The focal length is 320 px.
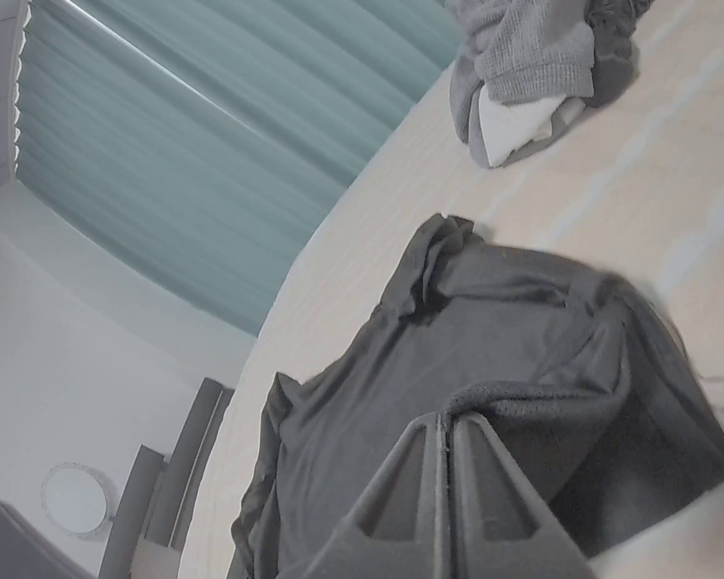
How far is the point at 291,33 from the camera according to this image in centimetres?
118.7

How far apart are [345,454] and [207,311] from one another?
2668mm

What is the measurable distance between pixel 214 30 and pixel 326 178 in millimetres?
926

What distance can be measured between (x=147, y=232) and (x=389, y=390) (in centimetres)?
248.6

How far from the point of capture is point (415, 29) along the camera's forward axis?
3.597ft

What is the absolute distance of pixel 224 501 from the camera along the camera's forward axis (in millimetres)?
588

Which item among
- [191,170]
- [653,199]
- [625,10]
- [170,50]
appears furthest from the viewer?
[191,170]

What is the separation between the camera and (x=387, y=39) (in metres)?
1.14

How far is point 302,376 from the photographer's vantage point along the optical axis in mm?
491

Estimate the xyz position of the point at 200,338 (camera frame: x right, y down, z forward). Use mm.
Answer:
(-1278, 400, 2520)

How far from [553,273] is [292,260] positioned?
2049 mm

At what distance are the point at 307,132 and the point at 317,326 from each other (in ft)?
4.18

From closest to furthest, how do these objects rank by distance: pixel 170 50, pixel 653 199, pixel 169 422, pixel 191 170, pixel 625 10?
1. pixel 653 199
2. pixel 625 10
3. pixel 170 50
4. pixel 191 170
5. pixel 169 422

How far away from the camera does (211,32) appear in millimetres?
1219

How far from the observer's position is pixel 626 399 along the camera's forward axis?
0.09m

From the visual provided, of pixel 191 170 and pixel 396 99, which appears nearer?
pixel 396 99

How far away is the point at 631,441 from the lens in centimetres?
8.2

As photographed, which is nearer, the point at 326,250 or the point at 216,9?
the point at 326,250

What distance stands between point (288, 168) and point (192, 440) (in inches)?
75.04

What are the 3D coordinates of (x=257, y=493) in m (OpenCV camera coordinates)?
(-0.130, 0.237, 0.355)

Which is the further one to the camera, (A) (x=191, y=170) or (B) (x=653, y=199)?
(A) (x=191, y=170)

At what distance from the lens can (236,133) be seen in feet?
5.13

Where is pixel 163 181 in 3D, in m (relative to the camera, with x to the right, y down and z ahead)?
(-1.248, -0.615, 1.835)
